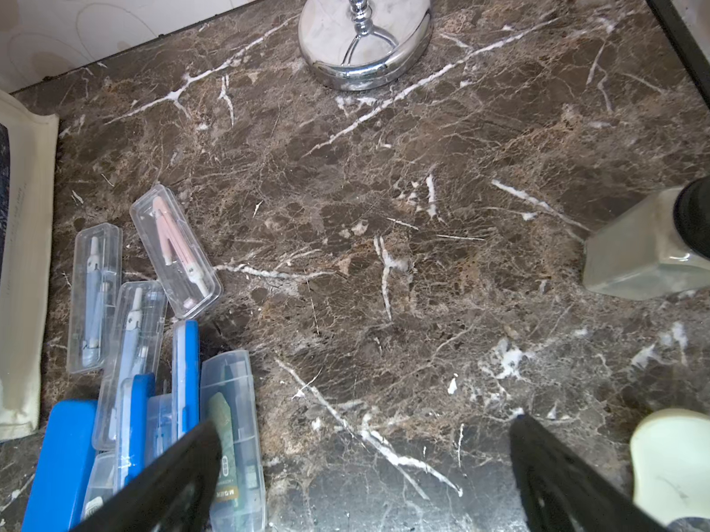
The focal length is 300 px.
Are the gripper fingertips closer than 70 cm to the blue case at column 67, row 455?
(A) Yes (B) No
Answer:
A
